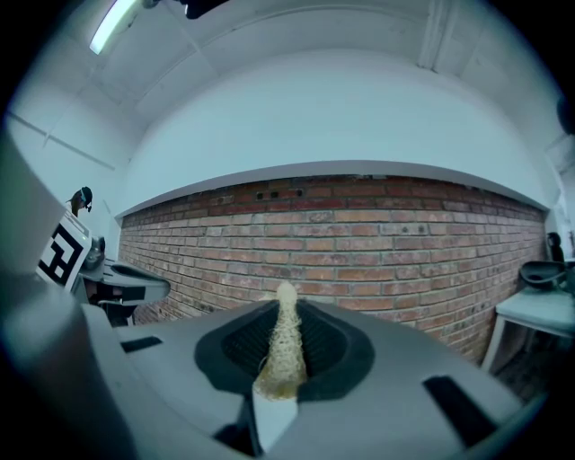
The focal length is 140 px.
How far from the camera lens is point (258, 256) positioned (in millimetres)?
583

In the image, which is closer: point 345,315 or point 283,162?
point 345,315

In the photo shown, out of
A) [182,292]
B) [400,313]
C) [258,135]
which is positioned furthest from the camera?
[182,292]

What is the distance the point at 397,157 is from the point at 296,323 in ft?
1.974

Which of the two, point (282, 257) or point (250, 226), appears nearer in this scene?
point (282, 257)

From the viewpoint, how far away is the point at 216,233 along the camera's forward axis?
2.165ft

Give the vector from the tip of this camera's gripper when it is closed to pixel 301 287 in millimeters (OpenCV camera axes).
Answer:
(57, 169, 410)

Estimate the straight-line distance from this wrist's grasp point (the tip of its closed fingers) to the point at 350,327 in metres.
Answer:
0.061

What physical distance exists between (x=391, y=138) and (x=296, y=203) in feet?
1.601

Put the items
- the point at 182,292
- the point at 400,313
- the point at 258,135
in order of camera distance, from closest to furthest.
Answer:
the point at 400,313 → the point at 258,135 → the point at 182,292

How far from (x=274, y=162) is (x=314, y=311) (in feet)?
1.717

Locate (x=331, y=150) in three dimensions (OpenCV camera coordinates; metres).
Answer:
(0.159, -0.303, 0.446)

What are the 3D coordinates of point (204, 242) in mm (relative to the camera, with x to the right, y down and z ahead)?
(-460, 53, 669)

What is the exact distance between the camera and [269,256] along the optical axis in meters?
0.571

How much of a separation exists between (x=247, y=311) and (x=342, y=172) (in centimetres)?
56.5

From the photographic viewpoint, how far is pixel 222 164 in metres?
0.556

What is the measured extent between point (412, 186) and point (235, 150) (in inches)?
32.90

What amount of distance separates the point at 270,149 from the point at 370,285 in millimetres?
671

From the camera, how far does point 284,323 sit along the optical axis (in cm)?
9.9

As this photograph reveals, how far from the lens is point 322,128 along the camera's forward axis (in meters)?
0.474

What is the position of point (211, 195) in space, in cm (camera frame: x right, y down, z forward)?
(-45.2, -21.6, 71.7)

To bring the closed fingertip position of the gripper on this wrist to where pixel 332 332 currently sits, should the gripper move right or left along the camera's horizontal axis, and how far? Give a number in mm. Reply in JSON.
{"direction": "right", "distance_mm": 32}

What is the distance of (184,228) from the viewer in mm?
728

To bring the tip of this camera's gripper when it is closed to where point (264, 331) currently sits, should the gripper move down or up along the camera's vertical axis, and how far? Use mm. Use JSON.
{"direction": "down", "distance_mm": 21}

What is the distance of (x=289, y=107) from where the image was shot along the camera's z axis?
0.540 m

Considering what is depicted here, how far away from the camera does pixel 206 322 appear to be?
0.204ft

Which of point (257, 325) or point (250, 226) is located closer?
point (257, 325)
